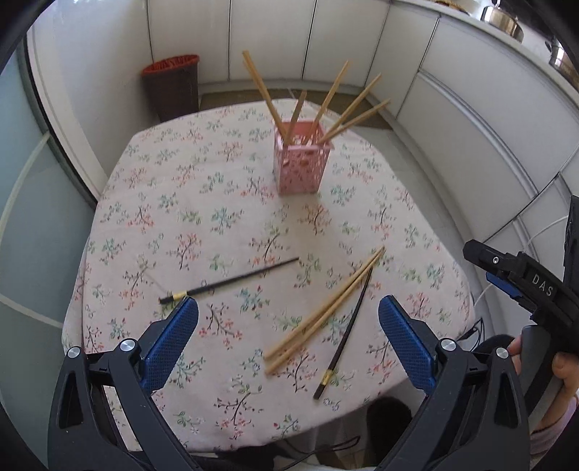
[request] Find the distance between the holder at pixel (300, 169) and the camera. (in cm) A rough figure will do. Digits only.
[reply] 32
[request] Find the distance between the tablecloth at pixel (202, 203) and the camera. (in cm) A rough figure will do. Digits only.
[reply] 34
[request] Find the distance between the waste bin at pixel (172, 87) and the camera. (in cm) A rough figure will do. Digits only.
[reply] 67
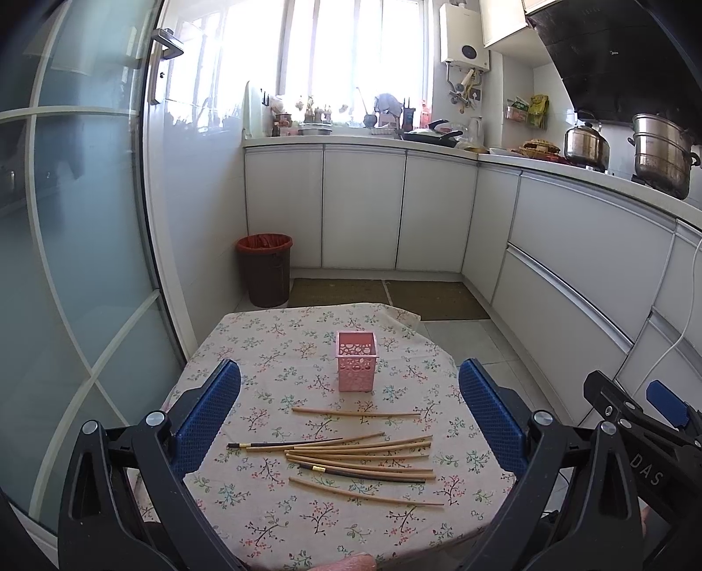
[request] Find the distance between the worktop at pixel (272, 346) and the camera. (in cm) A rough figure will do. Digits only.
[reply] 62
[request] Find the distance between the spot at (459, 343) and the camera. (in cm) A rough figure will do. Digits only.
[reply] 106
[request] Find the distance between the spot at (528, 372) and the camera. (in cm) A rough figure will do. Digits only.
[reply] 88
